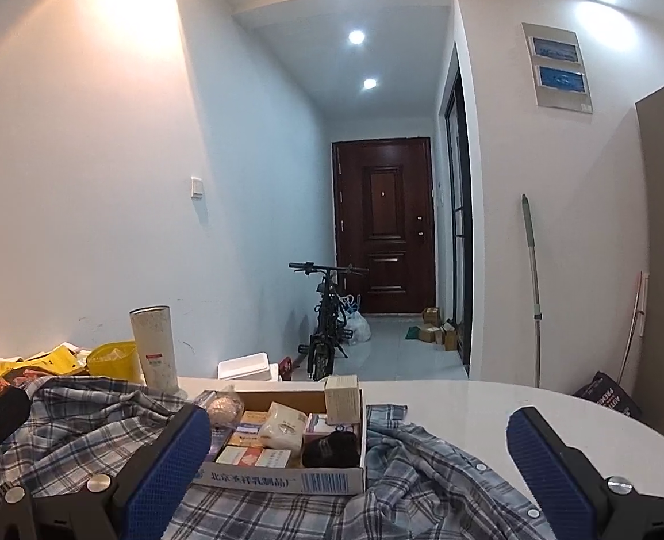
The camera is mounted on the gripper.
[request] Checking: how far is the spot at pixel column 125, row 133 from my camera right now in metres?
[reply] 1.02 metres.
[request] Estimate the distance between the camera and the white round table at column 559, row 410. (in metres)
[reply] 0.44 metres.
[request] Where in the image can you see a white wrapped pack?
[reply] column 286, row 422
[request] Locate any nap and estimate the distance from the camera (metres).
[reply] The camera can't see the nap from here.
